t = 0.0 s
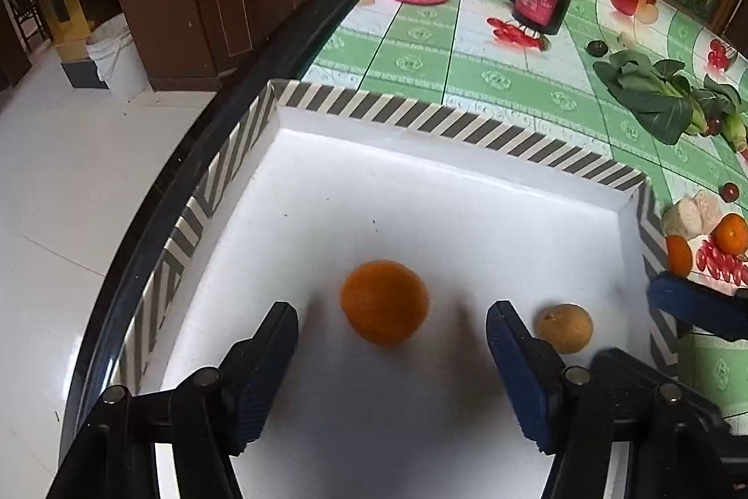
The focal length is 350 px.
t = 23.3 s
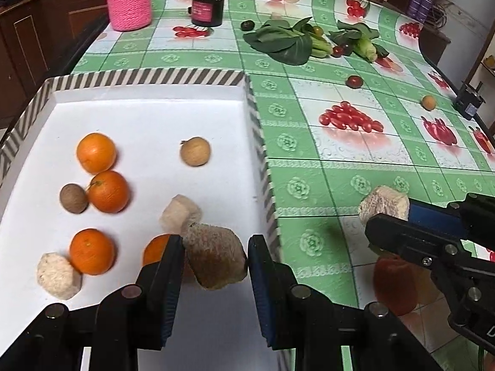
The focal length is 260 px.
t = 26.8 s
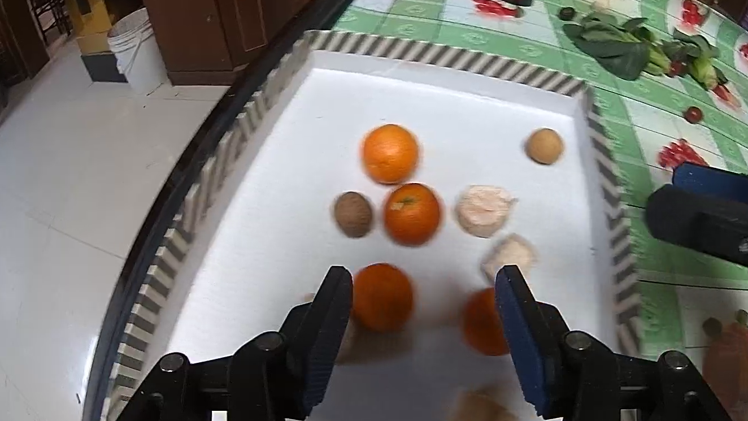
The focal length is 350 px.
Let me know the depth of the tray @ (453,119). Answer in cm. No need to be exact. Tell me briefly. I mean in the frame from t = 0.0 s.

17 centimetres, roughly.

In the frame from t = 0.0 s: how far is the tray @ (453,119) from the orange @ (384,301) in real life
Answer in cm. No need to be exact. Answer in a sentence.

The distance is about 10 centimetres.

